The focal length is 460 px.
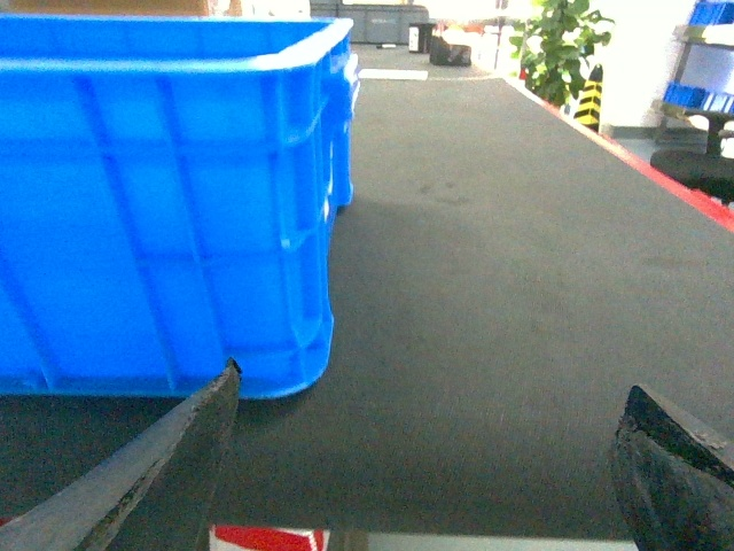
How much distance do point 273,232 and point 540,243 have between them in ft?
0.959

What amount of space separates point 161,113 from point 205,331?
104 millimetres

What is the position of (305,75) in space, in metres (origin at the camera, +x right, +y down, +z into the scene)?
(-0.026, -0.079, 0.173)

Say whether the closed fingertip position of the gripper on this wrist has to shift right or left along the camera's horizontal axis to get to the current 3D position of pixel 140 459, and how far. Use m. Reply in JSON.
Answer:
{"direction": "left", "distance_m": 0.046}

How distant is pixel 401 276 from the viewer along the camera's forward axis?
1.194 ft

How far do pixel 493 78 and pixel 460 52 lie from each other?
0.339 metres

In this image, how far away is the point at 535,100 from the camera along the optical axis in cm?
102.4

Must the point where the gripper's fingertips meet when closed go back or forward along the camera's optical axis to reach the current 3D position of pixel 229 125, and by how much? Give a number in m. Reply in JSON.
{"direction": "forward", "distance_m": 0.069}

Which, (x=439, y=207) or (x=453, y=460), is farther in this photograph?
(x=439, y=207)

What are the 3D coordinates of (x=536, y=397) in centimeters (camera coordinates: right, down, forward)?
(8.9, 6.3, 25.6)

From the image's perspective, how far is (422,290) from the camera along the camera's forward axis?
345 mm

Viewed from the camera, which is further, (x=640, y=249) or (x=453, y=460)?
(x=640, y=249)

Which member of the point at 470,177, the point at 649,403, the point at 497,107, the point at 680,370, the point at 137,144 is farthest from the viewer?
the point at 497,107

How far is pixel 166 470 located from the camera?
0.072 m

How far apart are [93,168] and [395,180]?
0.418m

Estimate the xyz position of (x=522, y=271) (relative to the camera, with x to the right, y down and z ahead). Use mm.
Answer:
(119, -11, 371)

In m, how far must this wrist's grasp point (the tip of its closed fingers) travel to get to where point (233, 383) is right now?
0.040

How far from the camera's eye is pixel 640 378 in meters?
0.269

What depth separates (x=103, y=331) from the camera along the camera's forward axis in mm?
222

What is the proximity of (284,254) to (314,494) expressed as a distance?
113 mm

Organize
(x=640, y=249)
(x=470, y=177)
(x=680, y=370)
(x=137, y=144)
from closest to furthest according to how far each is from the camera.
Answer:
(x=137, y=144) < (x=680, y=370) < (x=640, y=249) < (x=470, y=177)

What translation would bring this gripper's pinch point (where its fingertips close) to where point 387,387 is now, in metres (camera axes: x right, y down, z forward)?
(-0.002, 0.035, 0.159)

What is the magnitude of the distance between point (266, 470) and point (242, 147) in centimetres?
14.9

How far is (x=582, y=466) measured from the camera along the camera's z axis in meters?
0.225

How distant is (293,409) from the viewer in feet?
0.810

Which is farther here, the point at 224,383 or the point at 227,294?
the point at 227,294

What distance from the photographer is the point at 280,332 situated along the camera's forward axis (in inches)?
9.09
